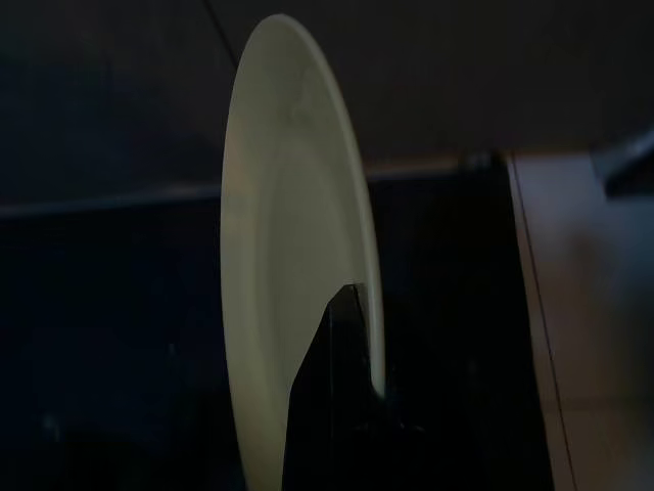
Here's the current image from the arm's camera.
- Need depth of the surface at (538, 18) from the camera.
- roughly 34.1 centimeters
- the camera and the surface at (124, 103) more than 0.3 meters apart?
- yes
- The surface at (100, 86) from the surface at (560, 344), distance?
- roughly 68.6 centimeters
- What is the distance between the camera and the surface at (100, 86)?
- roughly 39.2 centimeters
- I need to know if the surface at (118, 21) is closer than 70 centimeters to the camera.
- yes
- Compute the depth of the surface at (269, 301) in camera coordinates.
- roughly 21.1 centimeters
